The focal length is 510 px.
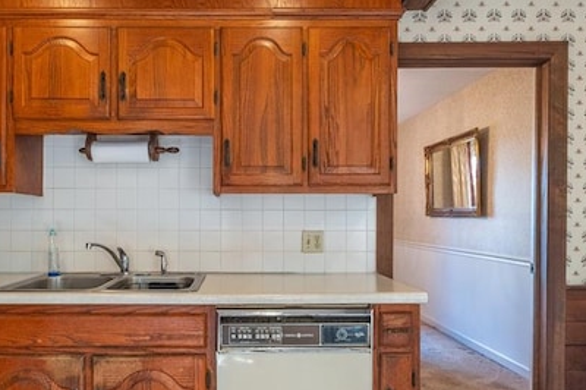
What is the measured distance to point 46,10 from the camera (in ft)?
7.28

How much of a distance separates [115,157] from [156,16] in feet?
2.08

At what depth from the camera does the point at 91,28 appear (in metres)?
2.23

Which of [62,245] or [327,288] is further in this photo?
[62,245]

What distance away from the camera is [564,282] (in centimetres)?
274

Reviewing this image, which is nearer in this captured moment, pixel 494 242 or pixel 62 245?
pixel 62 245

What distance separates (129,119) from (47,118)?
352 mm

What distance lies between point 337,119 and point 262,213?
0.61 metres

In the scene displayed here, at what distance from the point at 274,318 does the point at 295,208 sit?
808 millimetres

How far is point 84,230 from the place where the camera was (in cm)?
249

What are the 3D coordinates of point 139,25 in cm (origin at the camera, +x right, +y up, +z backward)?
(-66, 72, -224)

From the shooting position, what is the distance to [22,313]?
1.84 meters

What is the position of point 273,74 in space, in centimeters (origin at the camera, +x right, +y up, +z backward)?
(-9, 52, -227)

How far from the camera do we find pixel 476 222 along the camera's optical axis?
4603 mm

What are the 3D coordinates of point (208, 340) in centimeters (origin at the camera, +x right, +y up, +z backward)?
(-32, -55, -188)

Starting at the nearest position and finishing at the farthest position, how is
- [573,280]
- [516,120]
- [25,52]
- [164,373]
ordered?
[164,373], [25,52], [573,280], [516,120]

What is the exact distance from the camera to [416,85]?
4.73 m

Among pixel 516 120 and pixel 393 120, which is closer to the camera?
pixel 393 120

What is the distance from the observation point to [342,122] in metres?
2.28

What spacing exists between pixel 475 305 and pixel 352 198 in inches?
102

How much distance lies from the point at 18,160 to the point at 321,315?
1494mm

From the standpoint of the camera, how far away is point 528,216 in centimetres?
383

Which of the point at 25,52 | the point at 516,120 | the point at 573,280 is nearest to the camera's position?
the point at 25,52
